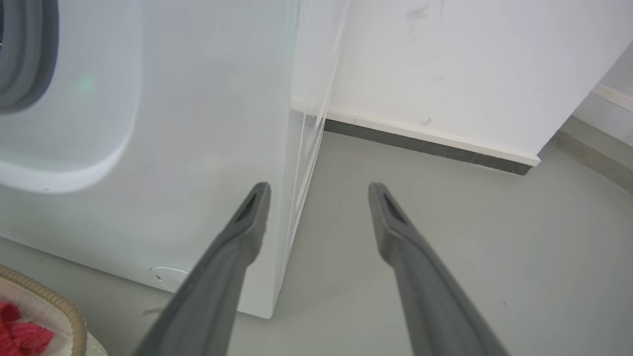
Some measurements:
Is the point at column 543, row 196 out past 59 cm from the camera? Answer in JSON.
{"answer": true}
Tell me the distance from the viewpoint to the point at column 188, row 193. In centimeters, please. Answer in JSON.
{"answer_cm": 19}
Locate the basket with one point. Answer in JSON.
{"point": [61, 303]}
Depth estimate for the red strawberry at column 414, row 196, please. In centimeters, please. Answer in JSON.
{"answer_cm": null}
